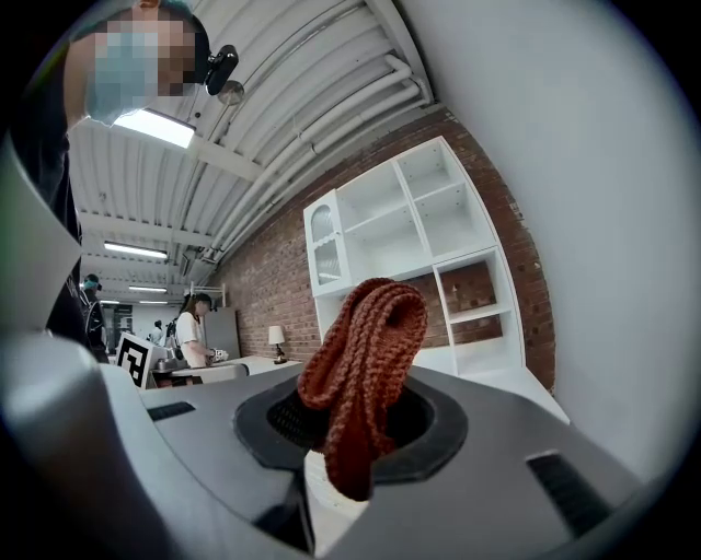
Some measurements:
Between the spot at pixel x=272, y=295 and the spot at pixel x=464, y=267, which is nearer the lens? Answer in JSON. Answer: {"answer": "spot at pixel x=464, y=267"}
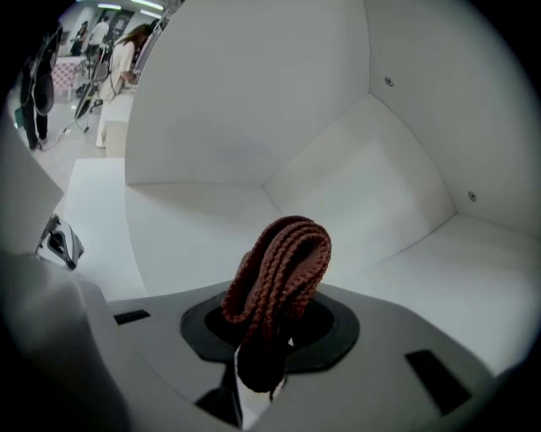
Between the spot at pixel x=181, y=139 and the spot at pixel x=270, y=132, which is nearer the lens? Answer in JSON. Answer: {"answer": "spot at pixel x=181, y=139"}
